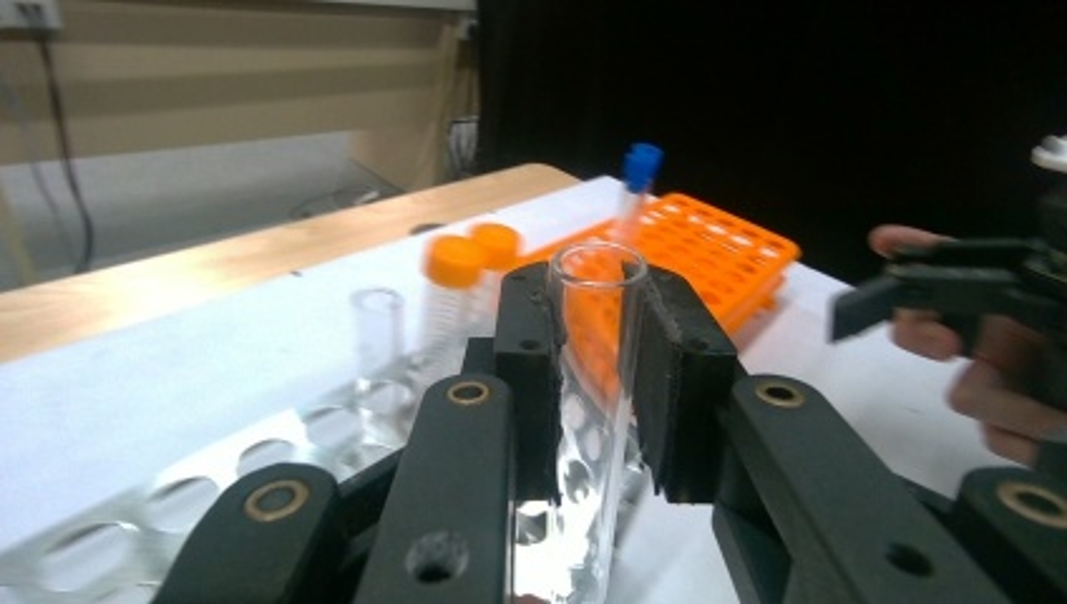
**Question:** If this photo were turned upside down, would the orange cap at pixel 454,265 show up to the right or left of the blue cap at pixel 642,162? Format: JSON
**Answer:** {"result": "right"}

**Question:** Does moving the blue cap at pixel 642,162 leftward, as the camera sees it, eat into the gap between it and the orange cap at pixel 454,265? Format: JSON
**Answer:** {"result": "yes"}

